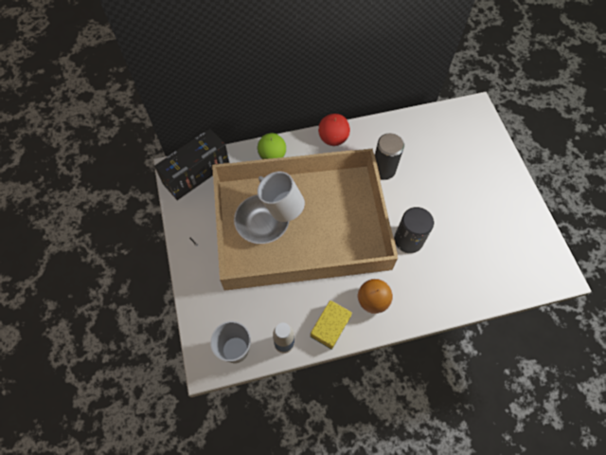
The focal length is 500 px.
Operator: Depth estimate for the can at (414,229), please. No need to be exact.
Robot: 112 cm
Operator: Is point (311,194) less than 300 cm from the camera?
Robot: Yes
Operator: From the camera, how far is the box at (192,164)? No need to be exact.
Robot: 121 cm
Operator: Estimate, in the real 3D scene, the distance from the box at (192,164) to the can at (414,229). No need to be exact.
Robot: 55 cm
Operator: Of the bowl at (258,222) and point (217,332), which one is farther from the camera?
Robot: The bowl at (258,222)
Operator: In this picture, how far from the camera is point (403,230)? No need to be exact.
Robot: 113 cm
